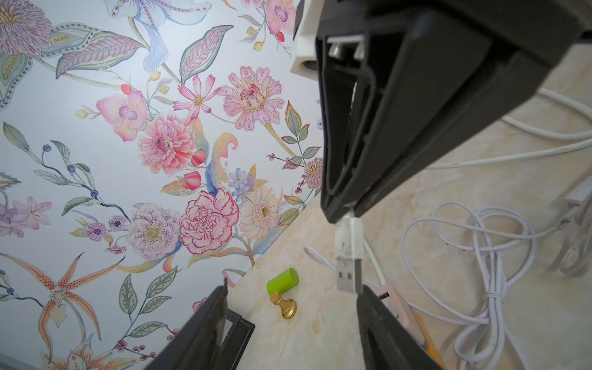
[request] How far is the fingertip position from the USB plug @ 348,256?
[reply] The gap is 3.3cm.
